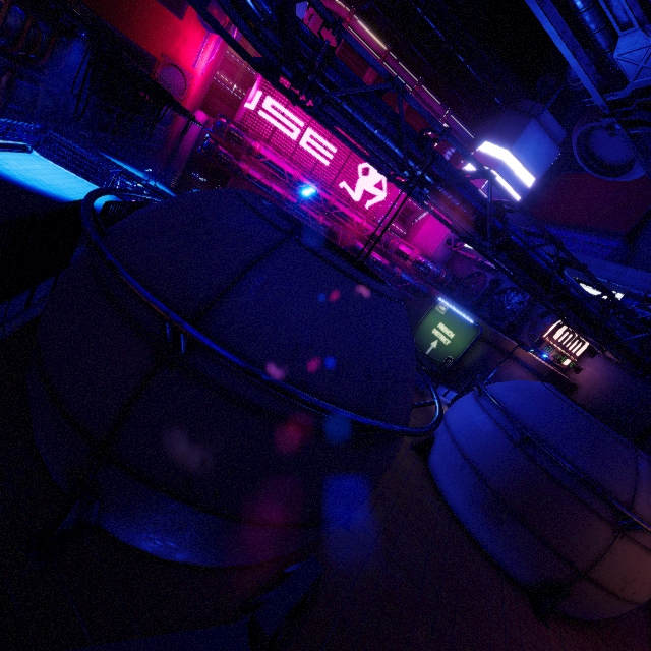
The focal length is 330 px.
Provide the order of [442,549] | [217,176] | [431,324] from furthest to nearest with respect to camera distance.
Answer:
[217,176], [431,324], [442,549]

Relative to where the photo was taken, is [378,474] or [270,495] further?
[378,474]

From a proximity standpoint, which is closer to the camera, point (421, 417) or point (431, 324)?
point (421, 417)

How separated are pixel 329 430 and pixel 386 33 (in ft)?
173

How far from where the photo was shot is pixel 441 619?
704cm

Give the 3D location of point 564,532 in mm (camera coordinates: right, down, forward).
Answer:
(6481, 5624, 8844)

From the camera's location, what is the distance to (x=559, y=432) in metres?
9.86

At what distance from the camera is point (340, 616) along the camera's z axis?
584 cm

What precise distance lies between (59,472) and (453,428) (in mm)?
11359

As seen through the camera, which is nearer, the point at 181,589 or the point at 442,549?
the point at 181,589

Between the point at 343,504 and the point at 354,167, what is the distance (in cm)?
4091

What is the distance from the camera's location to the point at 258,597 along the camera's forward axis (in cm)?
499

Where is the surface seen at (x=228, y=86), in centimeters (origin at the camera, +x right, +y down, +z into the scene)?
(-1718, -4218, 5756)

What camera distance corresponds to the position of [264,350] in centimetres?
411

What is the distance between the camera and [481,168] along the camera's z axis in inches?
505

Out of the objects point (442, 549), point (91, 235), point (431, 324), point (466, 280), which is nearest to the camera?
point (91, 235)

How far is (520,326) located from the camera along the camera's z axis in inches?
1168

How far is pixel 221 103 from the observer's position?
50.4 meters

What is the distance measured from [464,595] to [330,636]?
445 cm

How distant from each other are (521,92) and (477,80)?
20.1 ft

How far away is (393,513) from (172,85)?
166 feet

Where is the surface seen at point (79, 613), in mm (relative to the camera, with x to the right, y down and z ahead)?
(-3036, 3565, 4023)

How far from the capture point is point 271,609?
4.45 metres
